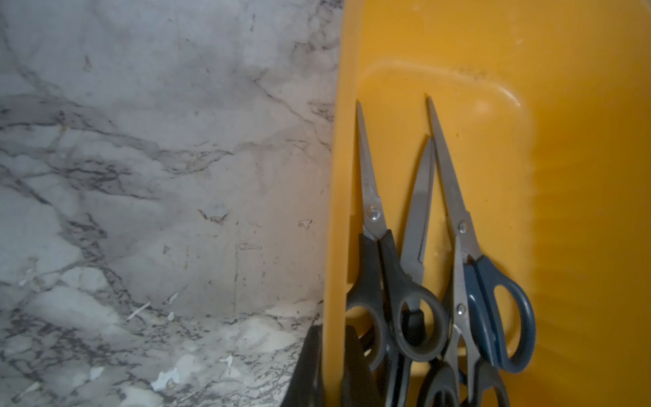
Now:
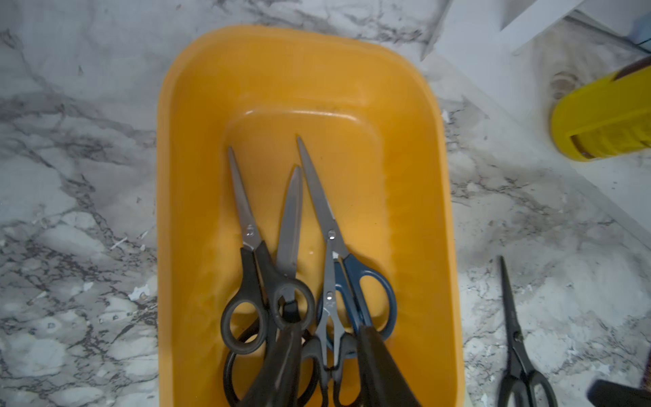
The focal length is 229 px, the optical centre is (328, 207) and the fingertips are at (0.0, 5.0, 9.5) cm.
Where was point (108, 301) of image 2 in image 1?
[124, 393]
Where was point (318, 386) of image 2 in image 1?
out of view
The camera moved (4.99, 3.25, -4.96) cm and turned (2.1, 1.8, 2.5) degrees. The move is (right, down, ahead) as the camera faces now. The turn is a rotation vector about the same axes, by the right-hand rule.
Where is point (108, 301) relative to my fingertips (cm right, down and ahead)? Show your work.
Same point in image 1: (124, 393)
Lens distortion: small
With the camera's turn undone = (124, 393) rotated by (-2.1, -1.8, -2.5) degrees = (113, 423)
Shift in y = 423 - 301 = 122 px
Pixels from centre = 423 - 207 = 216 px
Depth = (focal length * move down - pixels from centre * move ahead) / shift = (229 * 3.25 - 216 * (-4.96)) / 122 = (744.25 - (-1071.36)) / 122 = 1815.61 / 122 = 14.9 cm
Right of the camera: about -14.4 cm
Down from the camera: about 5.7 cm
From the fingertips = (right, down, depth) - fingertips = (-14.4, 5.7, 14.9) - (0.0, 5.0, 9.5) = (-14.4, 0.7, 5.4) cm
Between the fingers? no
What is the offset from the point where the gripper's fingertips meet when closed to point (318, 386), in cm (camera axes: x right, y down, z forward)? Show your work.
Same point in image 1: out of view, so can't triangulate
Depth: about 17.1 cm
Right of the camera: about -0.8 cm
Down from the camera: about 12.6 cm
From the fingertips = (right, down, depth) - fingertips = (-0.8, 12.6, 17.1) - (0.0, 5.0, 9.5) = (-0.8, 7.6, 7.6) cm
Between the fingers? no
